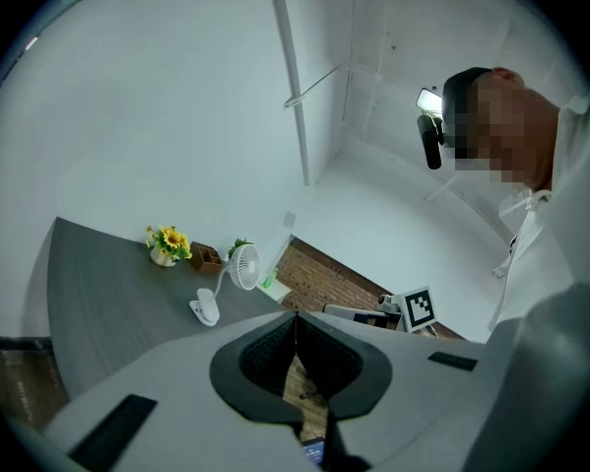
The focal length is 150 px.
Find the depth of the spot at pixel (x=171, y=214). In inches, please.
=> 24.7 in
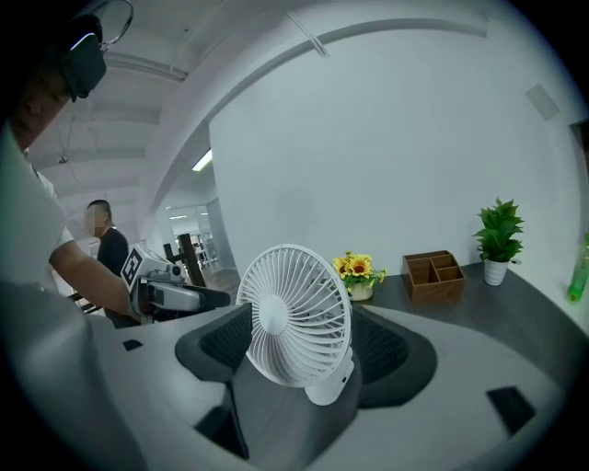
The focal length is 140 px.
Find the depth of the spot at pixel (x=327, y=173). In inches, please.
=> 23.1 in
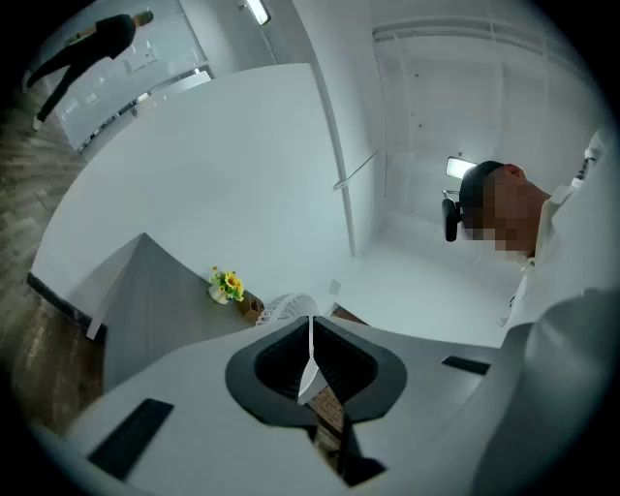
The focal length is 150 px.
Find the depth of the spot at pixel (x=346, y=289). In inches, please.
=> 81.6 in
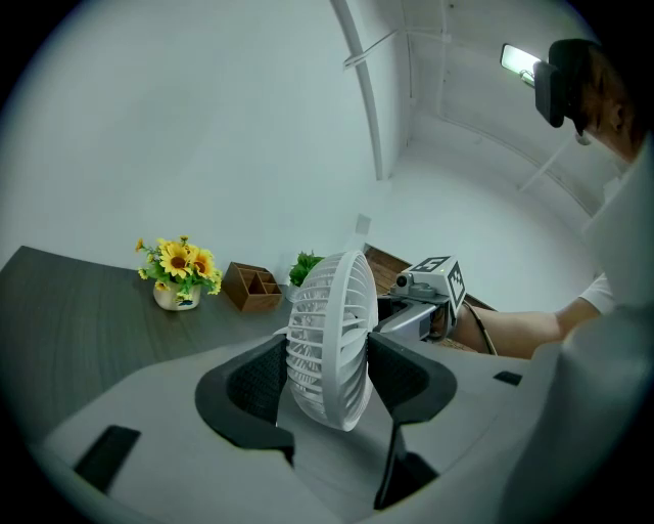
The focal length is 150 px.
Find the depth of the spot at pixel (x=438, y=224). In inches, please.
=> 55.9 in
